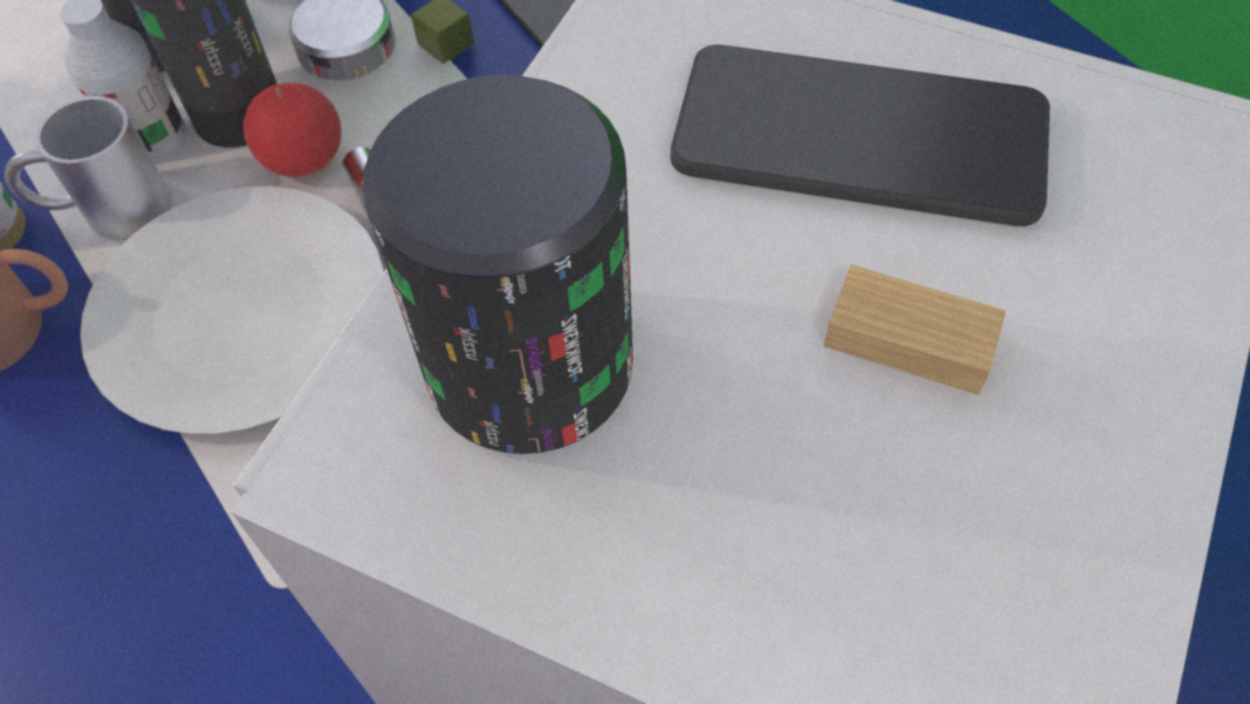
lens-to-spot at x=1164, y=664 distance (cm) ... 34.6
depth reading for the plate at x=225, y=307 (cm) ... 83.8
distance between the plate at x=225, y=307 and the block at x=443, y=29 (cm) ... 29.6
viewer distance to the mug at x=101, y=180 (cm) ... 82.4
Euclidean the mug at x=101, y=180–the bottle at x=121, y=75 (cm) ... 8.4
far object the spot at x=1238, y=138 vs the spot at x=418, y=580 ... spot at x=1238, y=138
depth excess of the block at x=443, y=29 over the spot at x=532, y=153 (cm) ... 63.0
